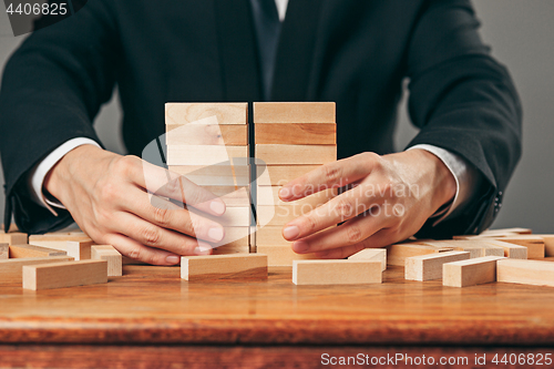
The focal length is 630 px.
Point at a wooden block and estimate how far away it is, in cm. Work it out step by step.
Location: (336, 272)
Opposite edges: (293, 273), (381, 272)
Apparent span = √((381 - 293)² + (273 - 272)²) = 88 px
Actual span ≈ 6.6 cm
Depth = focal length · actual span / apparent span = 630 · 6.6 / 88 = 47.2 cm
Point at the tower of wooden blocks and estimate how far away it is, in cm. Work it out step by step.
Location: (286, 163)
Opposite edges: (270, 265), (300, 102)
Apparent span = √((300 - 270)² + (265 - 102)²) = 166 px
Actual span ≈ 14.2 cm
Depth = focal length · actual span / apparent span = 630 · 14.2 / 166 = 53.9 cm
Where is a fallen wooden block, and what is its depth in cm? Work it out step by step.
Location: (223, 267)
Opposite edges: (181, 268), (266, 265)
Apparent span = √((266 - 181)² + (268 - 265)²) = 85 px
Actual span ≈ 6.6 cm
Depth = focal length · actual span / apparent span = 630 · 6.6 / 85 = 48.9 cm
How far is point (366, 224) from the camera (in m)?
0.540
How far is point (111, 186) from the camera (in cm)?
54.1
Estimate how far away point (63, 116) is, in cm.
63.3
